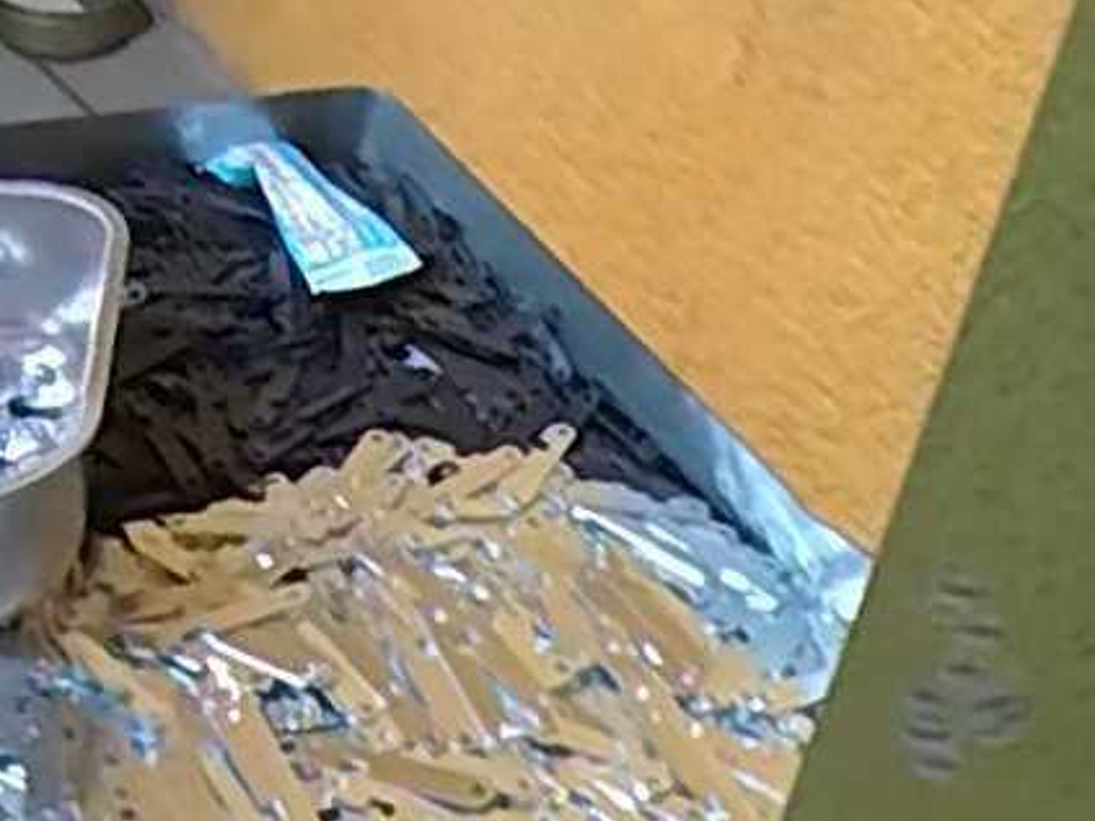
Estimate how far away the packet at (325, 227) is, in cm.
69.9
